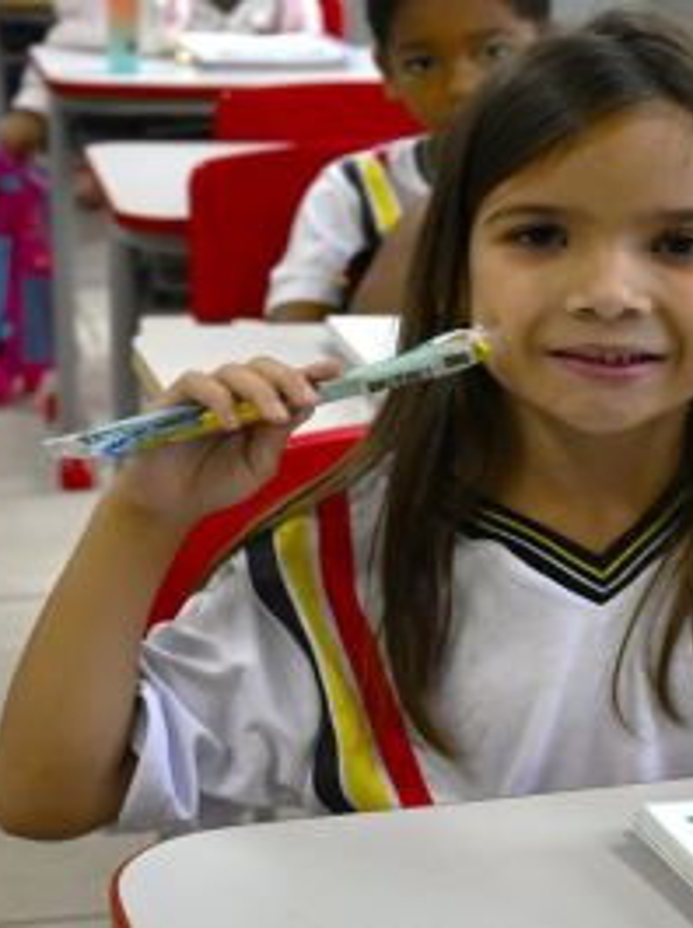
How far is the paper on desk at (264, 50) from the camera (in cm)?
359.0
